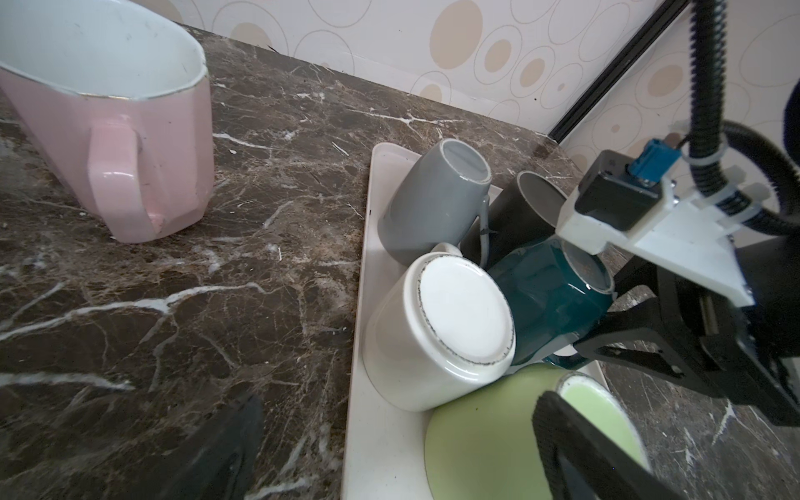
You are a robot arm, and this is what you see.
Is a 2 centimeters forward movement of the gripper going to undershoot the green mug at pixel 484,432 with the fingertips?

Yes

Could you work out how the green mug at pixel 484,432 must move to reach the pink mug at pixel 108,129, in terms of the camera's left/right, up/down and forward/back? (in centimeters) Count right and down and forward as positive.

-17.5, -14.4, -3.4

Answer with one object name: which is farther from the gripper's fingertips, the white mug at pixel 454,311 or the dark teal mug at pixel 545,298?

dark teal mug

